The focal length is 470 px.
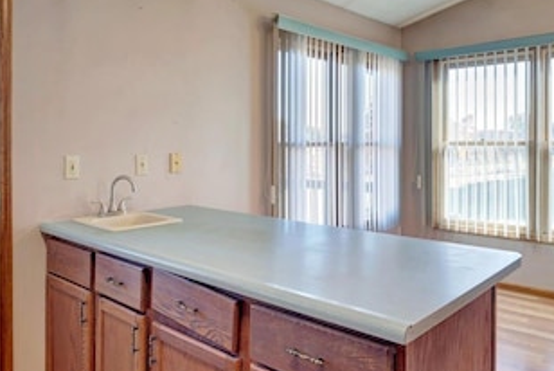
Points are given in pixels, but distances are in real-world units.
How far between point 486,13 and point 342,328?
160 inches

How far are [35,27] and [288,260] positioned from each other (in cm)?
155

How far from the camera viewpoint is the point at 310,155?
3.51 meters

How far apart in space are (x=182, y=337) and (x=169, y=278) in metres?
0.19

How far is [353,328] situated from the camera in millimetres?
1092

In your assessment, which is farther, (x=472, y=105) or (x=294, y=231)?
(x=472, y=105)

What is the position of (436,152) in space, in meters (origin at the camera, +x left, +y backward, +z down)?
(-1.53, -4.66, -0.34)

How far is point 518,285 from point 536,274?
18 centimetres

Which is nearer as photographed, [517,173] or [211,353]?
[211,353]

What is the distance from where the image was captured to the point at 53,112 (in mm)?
2083

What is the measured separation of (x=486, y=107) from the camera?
14.3ft

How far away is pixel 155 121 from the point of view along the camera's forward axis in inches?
99.6

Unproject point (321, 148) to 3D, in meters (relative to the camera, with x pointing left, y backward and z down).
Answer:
(-0.32, -3.60, -0.30)

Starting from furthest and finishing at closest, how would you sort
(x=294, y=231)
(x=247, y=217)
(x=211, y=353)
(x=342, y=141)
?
1. (x=342, y=141)
2. (x=247, y=217)
3. (x=294, y=231)
4. (x=211, y=353)

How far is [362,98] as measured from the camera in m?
4.05

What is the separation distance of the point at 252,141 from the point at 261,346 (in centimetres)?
198

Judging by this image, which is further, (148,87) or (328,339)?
(148,87)

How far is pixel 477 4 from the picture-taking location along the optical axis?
14.2ft

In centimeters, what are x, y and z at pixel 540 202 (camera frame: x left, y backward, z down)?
(-220, -415, 12)

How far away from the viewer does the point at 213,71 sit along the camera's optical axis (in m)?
2.82

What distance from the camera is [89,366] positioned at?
1.90 meters

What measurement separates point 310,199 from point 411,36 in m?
2.28

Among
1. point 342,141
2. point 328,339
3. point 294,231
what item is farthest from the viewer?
point 342,141
